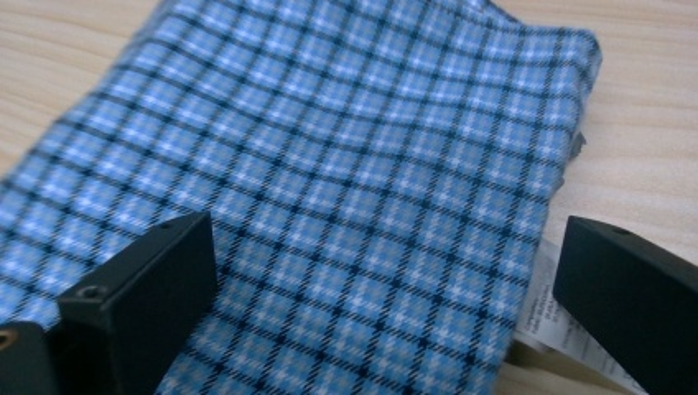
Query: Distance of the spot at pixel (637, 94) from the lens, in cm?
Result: 12.9 cm
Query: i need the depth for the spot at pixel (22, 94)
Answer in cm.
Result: 18.2 cm
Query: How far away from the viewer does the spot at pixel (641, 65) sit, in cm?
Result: 13.4 cm
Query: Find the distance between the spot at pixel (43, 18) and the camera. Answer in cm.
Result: 20.8 cm
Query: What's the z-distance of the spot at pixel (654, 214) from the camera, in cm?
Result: 11.1 cm
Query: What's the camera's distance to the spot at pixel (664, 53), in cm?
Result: 13.4 cm
